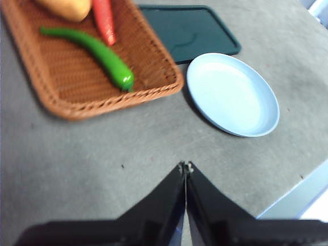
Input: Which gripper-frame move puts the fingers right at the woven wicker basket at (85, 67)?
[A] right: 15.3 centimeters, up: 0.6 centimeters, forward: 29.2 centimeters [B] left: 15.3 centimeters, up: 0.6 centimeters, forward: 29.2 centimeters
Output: B
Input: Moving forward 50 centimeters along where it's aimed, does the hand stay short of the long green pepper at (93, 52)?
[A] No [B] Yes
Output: A
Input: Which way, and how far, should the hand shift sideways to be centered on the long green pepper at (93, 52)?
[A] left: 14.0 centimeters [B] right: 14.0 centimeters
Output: A
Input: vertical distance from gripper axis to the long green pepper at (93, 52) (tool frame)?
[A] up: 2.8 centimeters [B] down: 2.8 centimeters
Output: A
